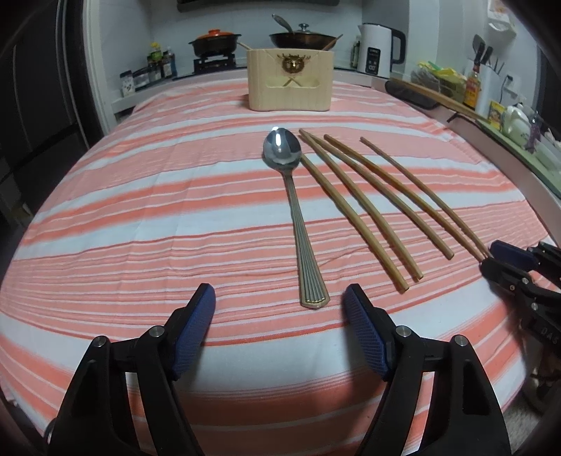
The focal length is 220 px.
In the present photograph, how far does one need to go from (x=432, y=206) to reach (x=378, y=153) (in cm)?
10.6

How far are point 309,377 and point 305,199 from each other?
134 mm

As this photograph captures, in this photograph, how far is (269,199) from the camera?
7.02 inches

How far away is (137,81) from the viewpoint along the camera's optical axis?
0.601 m

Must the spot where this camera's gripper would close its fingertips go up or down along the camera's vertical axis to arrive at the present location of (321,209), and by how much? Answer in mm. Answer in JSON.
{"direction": "up", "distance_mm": 53}

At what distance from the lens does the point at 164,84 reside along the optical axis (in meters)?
0.586

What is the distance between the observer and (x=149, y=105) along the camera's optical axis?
0.541 m

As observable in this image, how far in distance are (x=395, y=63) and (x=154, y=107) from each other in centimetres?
90.4

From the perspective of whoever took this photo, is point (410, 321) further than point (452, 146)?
No

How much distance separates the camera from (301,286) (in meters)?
0.122

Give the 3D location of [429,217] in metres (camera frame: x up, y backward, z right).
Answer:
(0.013, -0.163, 0.138)

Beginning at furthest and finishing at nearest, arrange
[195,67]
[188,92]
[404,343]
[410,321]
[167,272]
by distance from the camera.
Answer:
[195,67], [188,92], [167,272], [410,321], [404,343]

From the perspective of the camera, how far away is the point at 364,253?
13.8cm

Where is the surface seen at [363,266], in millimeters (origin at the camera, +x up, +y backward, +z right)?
(-22, -131, 54)

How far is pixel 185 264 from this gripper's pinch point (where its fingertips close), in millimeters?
63

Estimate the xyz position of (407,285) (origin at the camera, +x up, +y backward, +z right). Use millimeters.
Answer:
(-33, -115, 80)

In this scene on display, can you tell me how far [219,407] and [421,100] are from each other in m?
0.700

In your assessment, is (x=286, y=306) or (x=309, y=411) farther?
(x=286, y=306)

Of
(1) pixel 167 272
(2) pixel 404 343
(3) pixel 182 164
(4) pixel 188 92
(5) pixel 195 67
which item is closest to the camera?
(2) pixel 404 343

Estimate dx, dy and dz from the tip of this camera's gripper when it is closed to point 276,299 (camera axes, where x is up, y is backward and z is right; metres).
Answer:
(-0.003, 0.013, -0.001)

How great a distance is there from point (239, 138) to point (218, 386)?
0.900 ft

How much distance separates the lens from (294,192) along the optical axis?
0.602ft

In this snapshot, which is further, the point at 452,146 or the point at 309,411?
the point at 452,146

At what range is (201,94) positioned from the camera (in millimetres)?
528

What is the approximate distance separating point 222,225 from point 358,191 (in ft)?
0.383

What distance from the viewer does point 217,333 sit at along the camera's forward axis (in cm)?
10.3

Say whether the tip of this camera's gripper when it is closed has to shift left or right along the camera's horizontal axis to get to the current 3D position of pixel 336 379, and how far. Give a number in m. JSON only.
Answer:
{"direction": "right", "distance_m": 0.028}
